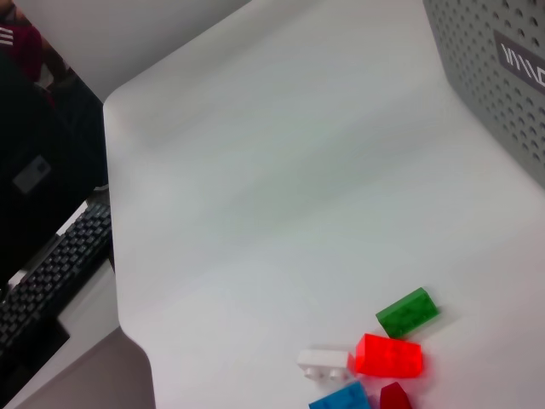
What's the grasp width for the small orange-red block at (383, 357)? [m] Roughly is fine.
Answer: Maybe 0.02 m.
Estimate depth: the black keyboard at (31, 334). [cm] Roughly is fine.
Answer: Somewhere near 76 cm.
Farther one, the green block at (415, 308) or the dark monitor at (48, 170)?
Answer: The dark monitor.
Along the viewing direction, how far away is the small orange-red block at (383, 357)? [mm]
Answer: 280 mm from the camera.
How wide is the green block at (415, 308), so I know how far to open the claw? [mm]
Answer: About 17 mm across.
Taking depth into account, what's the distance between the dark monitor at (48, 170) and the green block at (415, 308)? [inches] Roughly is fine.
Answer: Best guess: 23 in.
